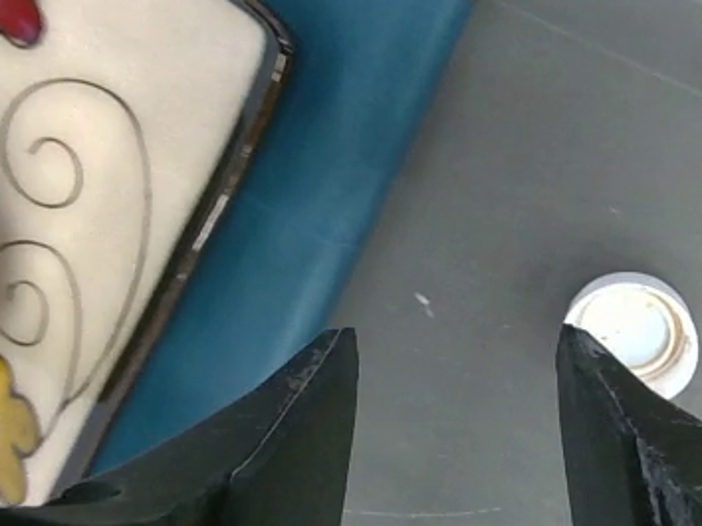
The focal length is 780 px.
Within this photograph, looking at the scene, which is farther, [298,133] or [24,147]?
[24,147]

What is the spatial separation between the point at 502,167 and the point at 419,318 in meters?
0.045

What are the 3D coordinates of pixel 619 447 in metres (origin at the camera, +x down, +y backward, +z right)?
(0.023, -0.095, 0.034)

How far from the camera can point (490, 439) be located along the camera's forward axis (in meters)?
0.200

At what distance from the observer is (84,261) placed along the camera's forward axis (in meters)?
0.208

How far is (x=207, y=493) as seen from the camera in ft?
0.242

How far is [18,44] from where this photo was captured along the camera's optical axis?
7.75 inches

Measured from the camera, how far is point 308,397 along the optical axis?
111 mm

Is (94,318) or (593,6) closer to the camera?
(593,6)

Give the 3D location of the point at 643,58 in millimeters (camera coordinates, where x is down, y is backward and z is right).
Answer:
(-44, -158, 62)

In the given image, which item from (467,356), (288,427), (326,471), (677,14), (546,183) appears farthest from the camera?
(467,356)

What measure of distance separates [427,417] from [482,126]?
0.258ft

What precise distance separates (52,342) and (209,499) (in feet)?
0.531

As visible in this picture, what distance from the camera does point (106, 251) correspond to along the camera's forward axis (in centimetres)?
20.4

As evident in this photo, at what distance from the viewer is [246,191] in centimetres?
19.3

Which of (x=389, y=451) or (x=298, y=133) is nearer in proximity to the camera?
(x=298, y=133)

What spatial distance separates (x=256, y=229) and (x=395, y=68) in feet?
0.176

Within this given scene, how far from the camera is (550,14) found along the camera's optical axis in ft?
0.534

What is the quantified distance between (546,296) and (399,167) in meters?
0.047

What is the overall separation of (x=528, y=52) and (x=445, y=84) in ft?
0.067

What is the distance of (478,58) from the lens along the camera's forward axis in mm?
171

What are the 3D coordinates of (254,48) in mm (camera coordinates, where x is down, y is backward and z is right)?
(-45, -166, -20)

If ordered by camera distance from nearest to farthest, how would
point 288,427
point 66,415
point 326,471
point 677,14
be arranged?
point 288,427, point 326,471, point 677,14, point 66,415
